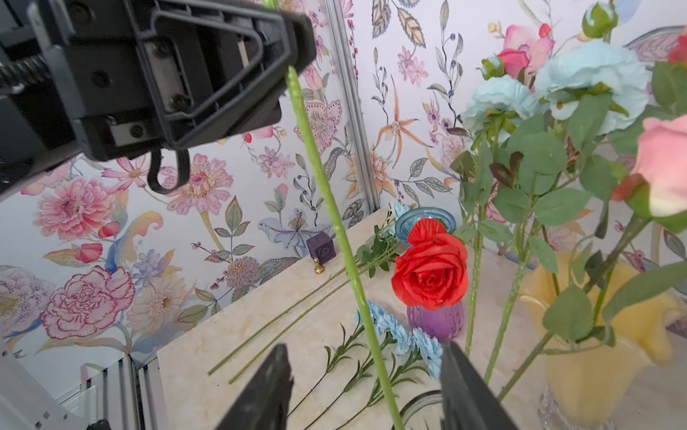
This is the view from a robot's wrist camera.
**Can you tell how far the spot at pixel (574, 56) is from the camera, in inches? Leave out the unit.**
9.4

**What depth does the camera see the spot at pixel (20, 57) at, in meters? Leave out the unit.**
0.179

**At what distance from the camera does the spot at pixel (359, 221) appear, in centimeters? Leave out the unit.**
101.5

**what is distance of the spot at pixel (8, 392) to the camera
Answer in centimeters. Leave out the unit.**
38.9

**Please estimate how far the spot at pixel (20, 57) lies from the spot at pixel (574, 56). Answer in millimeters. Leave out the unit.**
376

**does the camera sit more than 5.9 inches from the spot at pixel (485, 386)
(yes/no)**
No.

